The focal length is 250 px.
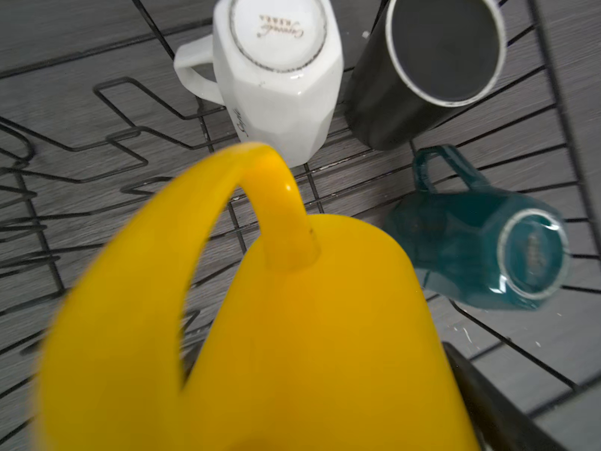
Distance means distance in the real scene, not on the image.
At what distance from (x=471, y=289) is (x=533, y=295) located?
30 millimetres

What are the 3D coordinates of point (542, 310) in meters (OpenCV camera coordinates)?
(0.292, 0.096, 0.283)

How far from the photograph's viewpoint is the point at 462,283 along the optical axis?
154 mm

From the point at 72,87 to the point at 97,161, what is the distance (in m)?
0.067

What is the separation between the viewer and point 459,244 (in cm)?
14.8

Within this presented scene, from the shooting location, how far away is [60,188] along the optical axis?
241 millimetres

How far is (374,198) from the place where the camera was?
258mm

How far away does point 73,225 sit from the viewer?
0.242 m

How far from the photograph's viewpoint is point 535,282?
0.435 ft

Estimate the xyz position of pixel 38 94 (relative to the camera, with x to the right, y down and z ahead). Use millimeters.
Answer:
(-234, -110, 242)

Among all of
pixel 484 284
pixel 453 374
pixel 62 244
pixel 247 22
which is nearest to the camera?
pixel 453 374

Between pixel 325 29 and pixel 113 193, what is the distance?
0.230 m

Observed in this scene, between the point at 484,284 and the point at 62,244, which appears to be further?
the point at 62,244

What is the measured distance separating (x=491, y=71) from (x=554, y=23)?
0.911 ft

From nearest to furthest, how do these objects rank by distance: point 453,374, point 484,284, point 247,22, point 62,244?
point 453,374 → point 247,22 → point 484,284 → point 62,244

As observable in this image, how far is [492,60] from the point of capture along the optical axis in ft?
0.478

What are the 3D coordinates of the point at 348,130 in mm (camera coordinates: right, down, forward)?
(50, -91, 250)

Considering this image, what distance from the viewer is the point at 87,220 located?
0.243 m

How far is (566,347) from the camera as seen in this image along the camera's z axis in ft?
0.937

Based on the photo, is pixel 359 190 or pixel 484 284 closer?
pixel 484 284

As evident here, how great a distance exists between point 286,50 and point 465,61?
0.373ft

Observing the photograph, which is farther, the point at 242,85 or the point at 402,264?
the point at 242,85
